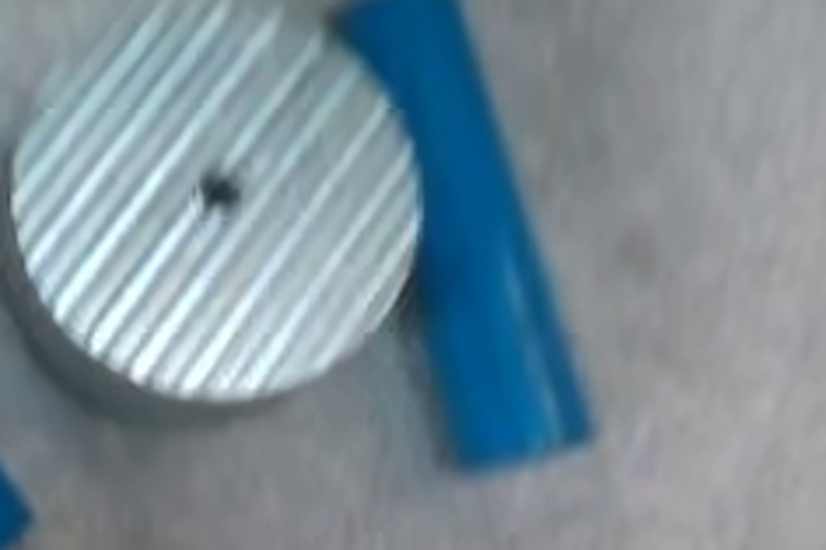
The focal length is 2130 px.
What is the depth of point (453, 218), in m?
0.262
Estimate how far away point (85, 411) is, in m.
0.259
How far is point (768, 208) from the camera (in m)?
0.282
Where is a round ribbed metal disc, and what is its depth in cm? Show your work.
Pixel: (215, 201)
Endpoints: (8, 204), (418, 204)
Apparent size = 418 - 8 = 410 px
Real size ≈ 4.7 cm
Depth = focal length * real size / apparent size = 2130 * 4.7 / 410 = 24.4 cm
